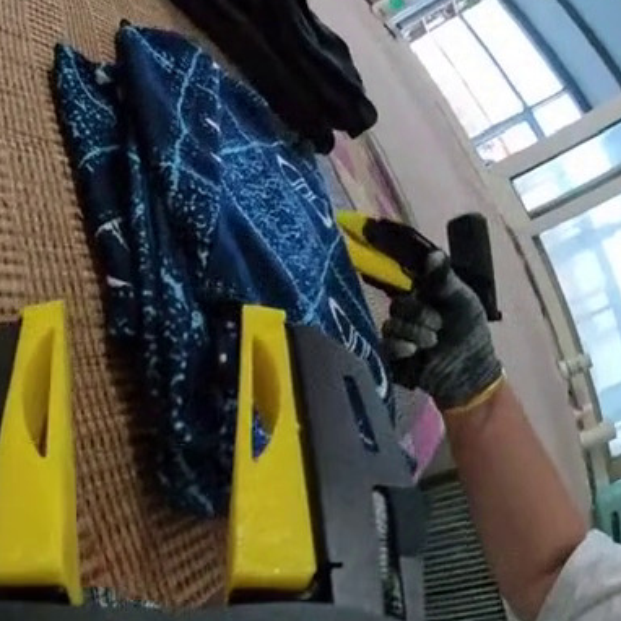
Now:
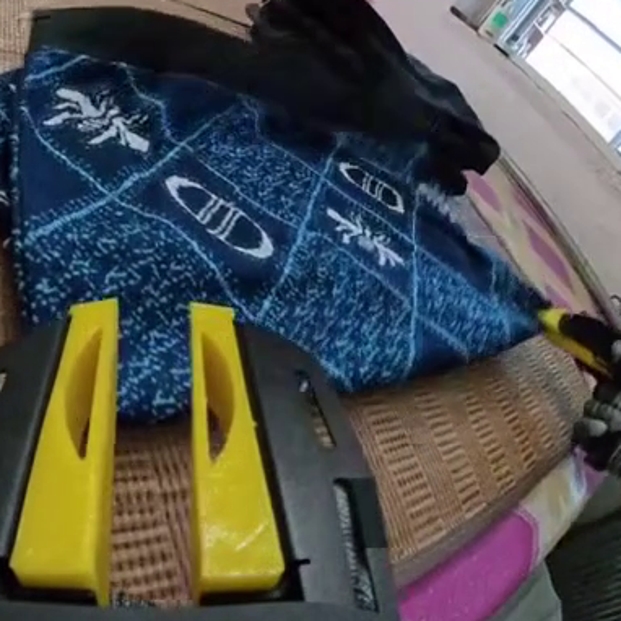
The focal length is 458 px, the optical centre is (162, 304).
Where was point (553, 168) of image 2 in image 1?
[412, 151]
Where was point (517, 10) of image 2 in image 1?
[415, 0]
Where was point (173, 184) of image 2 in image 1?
moved
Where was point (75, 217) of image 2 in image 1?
moved
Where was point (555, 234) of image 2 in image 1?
[400, 214]
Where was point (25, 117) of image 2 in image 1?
moved
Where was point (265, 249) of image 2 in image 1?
moved
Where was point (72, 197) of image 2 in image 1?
moved
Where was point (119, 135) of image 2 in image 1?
moved
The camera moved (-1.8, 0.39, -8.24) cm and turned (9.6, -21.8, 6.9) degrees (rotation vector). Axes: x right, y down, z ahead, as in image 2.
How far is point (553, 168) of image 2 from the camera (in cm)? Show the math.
In image 1: (412, 151)
Lens distortion: too large to triangulate
Estimated depth ≈ 105.6 cm
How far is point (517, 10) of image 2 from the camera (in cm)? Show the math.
In image 1: (415, 0)
Lens distortion: too large to triangulate
Estimated depth ≈ 123.5 cm
